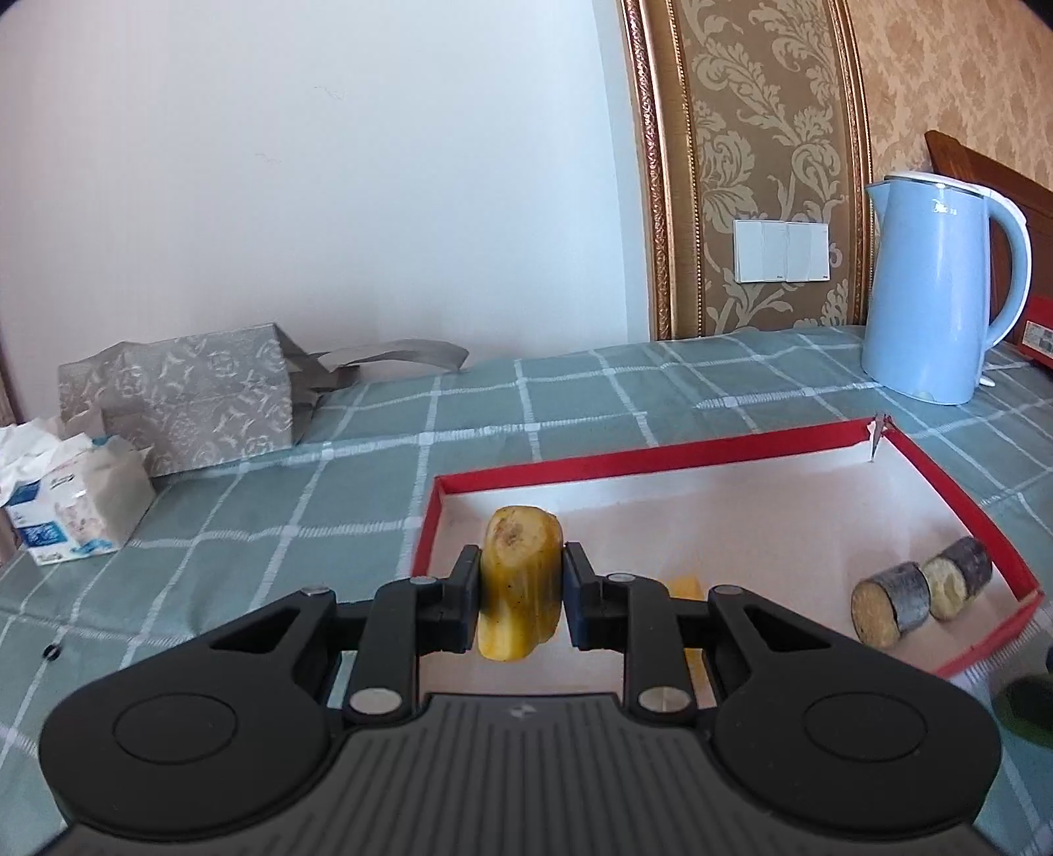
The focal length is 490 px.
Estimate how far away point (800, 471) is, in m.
0.295
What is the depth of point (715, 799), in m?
0.041
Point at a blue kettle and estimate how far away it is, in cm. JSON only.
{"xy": [926, 340], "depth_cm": 36.0}
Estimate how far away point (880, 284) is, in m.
0.400
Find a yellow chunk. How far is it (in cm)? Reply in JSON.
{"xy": [520, 565], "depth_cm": 12.6}
